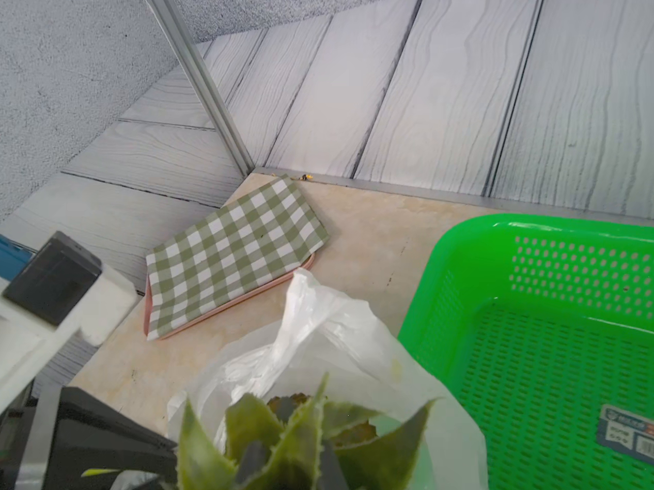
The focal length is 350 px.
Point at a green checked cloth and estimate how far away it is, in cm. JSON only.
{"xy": [261, 236], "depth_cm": 59.5}
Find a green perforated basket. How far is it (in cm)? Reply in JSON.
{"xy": [563, 317], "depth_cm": 35.2}
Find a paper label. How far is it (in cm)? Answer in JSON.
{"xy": [629, 433], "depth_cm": 28.2}
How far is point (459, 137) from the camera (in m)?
0.473
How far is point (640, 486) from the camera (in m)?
0.264
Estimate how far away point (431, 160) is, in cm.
52.2
